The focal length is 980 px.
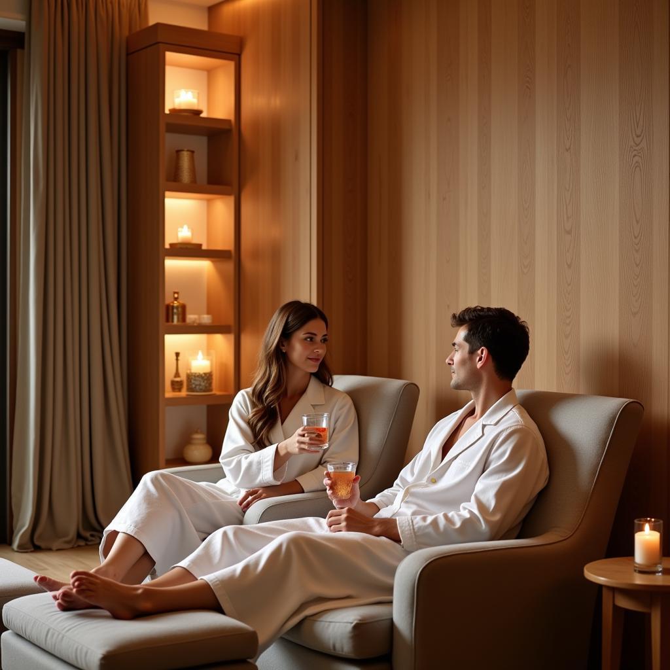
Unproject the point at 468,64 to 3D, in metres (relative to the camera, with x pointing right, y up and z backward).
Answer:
(0.52, 1.06, -3.83)

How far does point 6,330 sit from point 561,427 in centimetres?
312

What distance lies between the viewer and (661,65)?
3.04 m

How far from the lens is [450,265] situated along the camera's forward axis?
154 inches

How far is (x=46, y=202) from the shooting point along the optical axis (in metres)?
4.82

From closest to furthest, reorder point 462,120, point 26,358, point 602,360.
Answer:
point 602,360, point 462,120, point 26,358

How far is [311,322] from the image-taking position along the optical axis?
3711 millimetres

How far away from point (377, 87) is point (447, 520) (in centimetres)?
224

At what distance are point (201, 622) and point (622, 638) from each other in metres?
1.37

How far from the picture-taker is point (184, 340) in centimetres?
520

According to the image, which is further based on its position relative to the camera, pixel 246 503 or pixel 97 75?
pixel 97 75

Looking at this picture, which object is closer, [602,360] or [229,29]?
[602,360]

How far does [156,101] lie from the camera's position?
481 cm

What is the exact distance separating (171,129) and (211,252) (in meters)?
0.68

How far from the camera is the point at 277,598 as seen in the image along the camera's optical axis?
2695mm

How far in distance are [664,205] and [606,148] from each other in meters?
0.32

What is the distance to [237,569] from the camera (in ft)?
8.87

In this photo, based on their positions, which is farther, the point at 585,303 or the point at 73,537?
the point at 73,537

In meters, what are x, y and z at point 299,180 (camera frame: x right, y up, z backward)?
(-0.16, 0.70, -4.44)

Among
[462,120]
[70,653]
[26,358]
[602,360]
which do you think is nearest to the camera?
[70,653]

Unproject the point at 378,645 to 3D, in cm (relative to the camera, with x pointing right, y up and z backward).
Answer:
(11, -81, -256)

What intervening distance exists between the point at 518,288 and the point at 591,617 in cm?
122

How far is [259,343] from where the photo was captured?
480 centimetres
